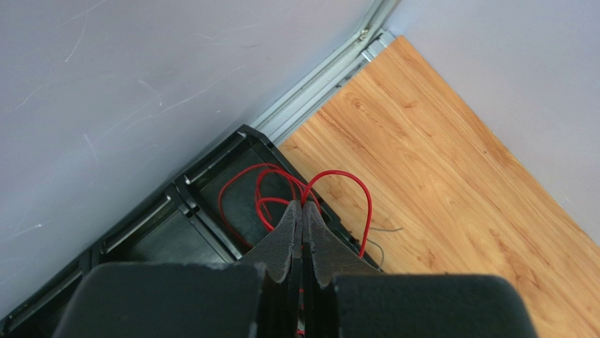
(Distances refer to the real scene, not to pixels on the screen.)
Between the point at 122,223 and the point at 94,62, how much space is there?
283mm

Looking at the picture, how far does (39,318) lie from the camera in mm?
348

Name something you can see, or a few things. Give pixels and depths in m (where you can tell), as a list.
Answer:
- red cable (362,184)
- black tray (161,218): 0.393 m

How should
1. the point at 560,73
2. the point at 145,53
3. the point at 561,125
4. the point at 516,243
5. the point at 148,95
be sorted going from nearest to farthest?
1. the point at 145,53
2. the point at 148,95
3. the point at 560,73
4. the point at 561,125
5. the point at 516,243

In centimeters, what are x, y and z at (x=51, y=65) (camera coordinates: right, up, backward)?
(-11.2, 4.7, -13.3)

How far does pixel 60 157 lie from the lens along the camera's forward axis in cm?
18.7

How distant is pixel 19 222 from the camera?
209 millimetres

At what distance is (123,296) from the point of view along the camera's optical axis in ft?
0.10

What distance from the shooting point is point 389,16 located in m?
0.51

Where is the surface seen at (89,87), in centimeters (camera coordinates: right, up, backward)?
(-11.4, 4.5, -16.0)

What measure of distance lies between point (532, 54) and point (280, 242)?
456 millimetres

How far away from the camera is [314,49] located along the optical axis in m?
0.43

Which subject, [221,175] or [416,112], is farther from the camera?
[416,112]

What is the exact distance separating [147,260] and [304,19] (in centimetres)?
35.0

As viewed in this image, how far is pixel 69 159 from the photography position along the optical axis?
195mm

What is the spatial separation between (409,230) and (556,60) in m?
0.29

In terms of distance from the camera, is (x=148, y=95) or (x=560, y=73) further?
(x=560, y=73)

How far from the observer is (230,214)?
422mm
